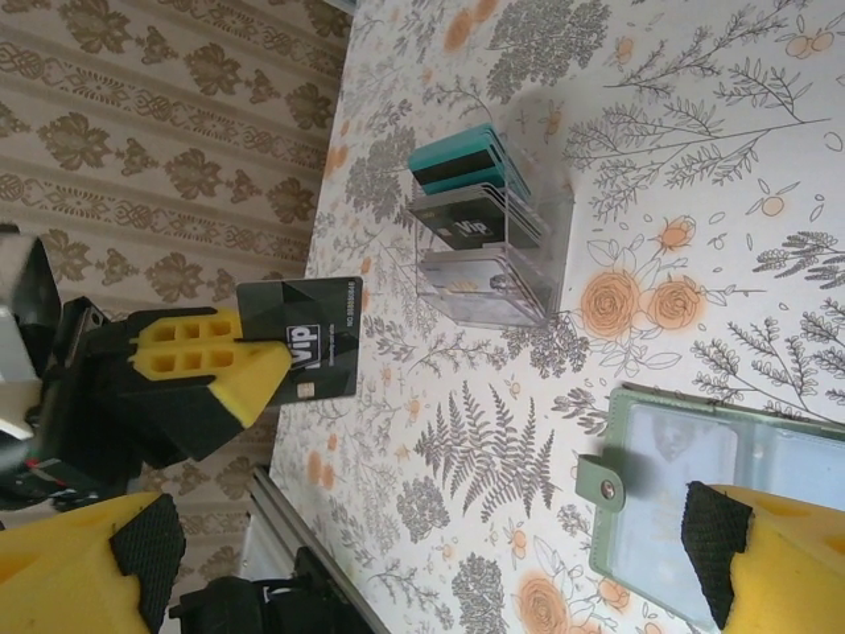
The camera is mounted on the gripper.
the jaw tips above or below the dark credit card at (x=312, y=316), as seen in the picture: Below
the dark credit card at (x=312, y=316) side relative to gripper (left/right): Left
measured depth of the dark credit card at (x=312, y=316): 238 mm
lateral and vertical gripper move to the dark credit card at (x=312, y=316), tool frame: Left by 53 mm, then down by 29 mm
